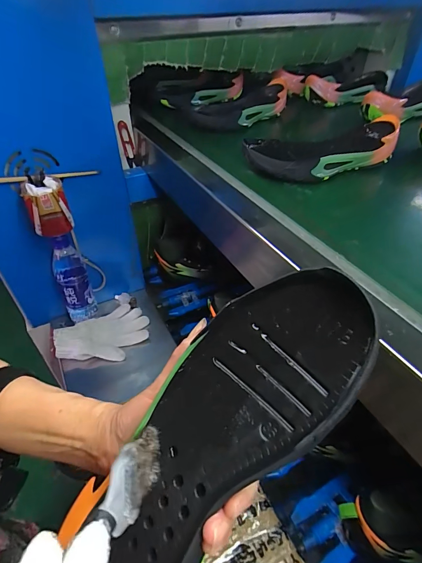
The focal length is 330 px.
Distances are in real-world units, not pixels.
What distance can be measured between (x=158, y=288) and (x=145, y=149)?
1.269 feet

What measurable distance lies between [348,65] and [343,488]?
42.06 inches

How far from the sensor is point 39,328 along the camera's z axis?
2.536 feet

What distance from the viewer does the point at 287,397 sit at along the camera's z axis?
0.20 meters

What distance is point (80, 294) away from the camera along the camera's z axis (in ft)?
2.34

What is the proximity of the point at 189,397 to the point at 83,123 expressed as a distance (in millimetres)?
706

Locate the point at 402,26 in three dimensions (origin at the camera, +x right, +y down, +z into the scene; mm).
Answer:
(456, -606, 776)

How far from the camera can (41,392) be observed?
0.899 ft

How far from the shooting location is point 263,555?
0.45 meters

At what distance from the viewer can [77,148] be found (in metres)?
0.78

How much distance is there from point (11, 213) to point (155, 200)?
28.4 cm

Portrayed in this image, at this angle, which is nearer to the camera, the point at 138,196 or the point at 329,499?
the point at 329,499

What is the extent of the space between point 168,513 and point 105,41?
0.64 m

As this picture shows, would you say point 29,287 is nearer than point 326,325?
No

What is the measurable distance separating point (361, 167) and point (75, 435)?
50.0 centimetres

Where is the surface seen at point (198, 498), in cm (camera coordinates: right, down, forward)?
(-0.8, 13.5, 20.2)

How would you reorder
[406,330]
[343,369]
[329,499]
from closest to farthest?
1. [343,369]
2. [406,330]
3. [329,499]

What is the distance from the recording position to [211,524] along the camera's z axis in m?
0.18

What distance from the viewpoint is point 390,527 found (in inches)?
17.34

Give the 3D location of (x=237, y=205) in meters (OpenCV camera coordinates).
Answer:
(0.034, -0.099, 0.426)

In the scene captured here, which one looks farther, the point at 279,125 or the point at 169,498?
the point at 279,125

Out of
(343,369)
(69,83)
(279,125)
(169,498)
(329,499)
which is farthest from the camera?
(279,125)

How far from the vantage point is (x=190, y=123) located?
24.40 inches
